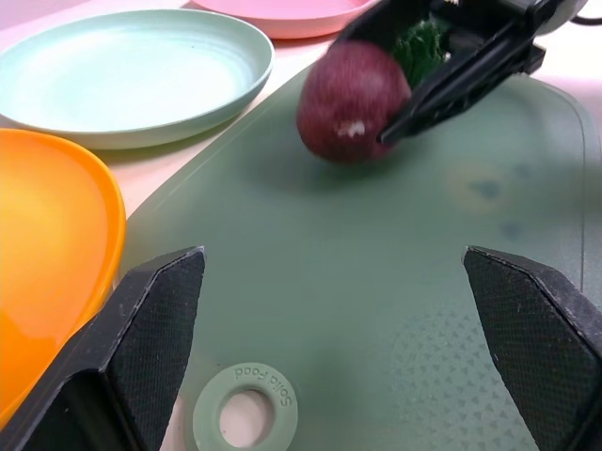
**Quick one: the spot at pixel (105, 42) nearer the lens than the bumpy dark green ball seen at (419, 40)? Yes or no?**
no

**depth check: the spot at pixel (254, 157) beyond the spot at pixel (166, 241)? Yes or no?**
yes

**how far between the spot at pixel (312, 349) and the bumpy dark green ball seen at (419, 40)
[mm]**
193 mm

**Give the depth of the spot at pixel (190, 49) relative to the camera. [mm]**
328 mm

**Which sits in front relative to the camera, the spot at pixel (355, 57) or the spot at pixel (312, 349)?**
the spot at pixel (312, 349)

**Work out how far the spot at pixel (254, 157) is from the spot at pixel (166, 241). [mm]**
79 mm

**How far is the spot at pixel (569, 139) located from the spot at pixel (105, 42) in mm?**
376 mm

**Given 200 mm, is the spot at pixel (569, 139) nearer the camera than that? Yes or no?**
no

